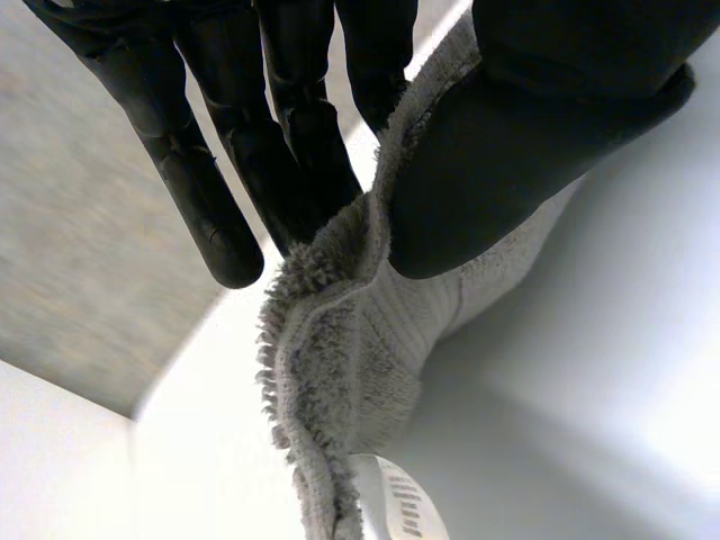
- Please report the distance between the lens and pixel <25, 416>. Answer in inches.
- 21.2 in.
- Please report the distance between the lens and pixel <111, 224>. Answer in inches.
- 26.0 in.
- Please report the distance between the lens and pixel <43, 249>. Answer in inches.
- 24.7 in.
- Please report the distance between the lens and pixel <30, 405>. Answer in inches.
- 22.4 in.
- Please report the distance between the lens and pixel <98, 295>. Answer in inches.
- 26.4 in.
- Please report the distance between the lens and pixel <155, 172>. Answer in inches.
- 26.6 in.
